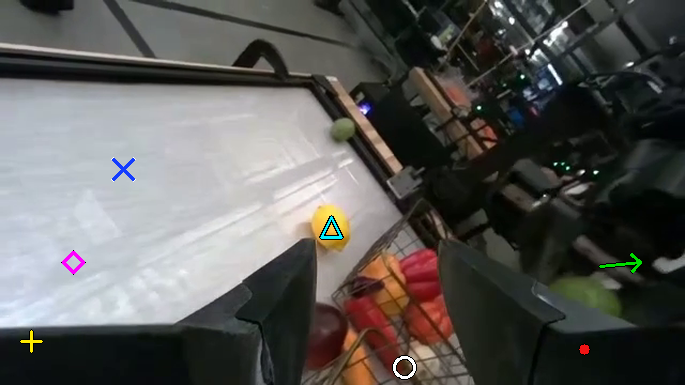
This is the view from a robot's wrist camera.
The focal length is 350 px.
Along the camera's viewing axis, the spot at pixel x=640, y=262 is 245 mm out.
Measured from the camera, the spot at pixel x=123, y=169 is 361 mm away.
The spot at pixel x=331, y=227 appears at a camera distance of 495 mm.
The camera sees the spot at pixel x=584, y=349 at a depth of 49 mm.
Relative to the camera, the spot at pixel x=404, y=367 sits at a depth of 468 mm.
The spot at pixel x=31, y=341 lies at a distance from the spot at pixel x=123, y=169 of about 385 mm.
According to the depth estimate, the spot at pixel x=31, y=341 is 35 mm from the camera.
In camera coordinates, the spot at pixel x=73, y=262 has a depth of 284 mm.
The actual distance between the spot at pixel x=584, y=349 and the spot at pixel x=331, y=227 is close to 450 mm.
